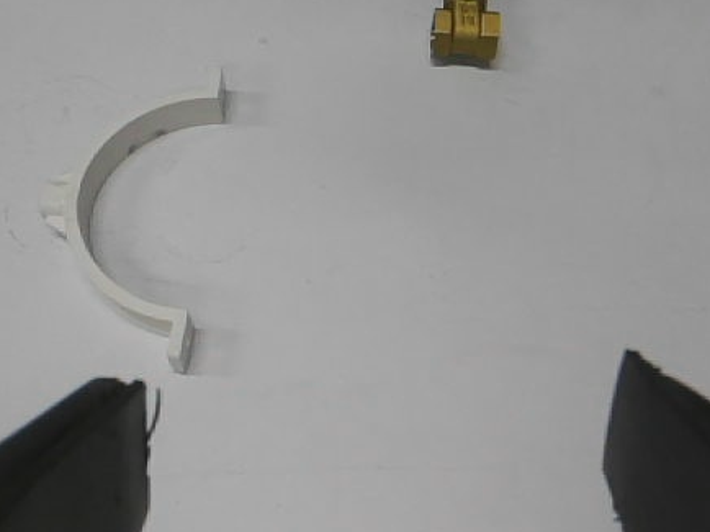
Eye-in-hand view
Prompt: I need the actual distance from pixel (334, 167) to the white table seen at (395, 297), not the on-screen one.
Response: 7.5 cm.

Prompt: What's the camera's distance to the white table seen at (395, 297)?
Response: 36.5 cm.

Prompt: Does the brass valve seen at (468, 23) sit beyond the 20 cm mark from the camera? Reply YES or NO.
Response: YES.

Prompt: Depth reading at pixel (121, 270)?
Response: 36.8 cm.

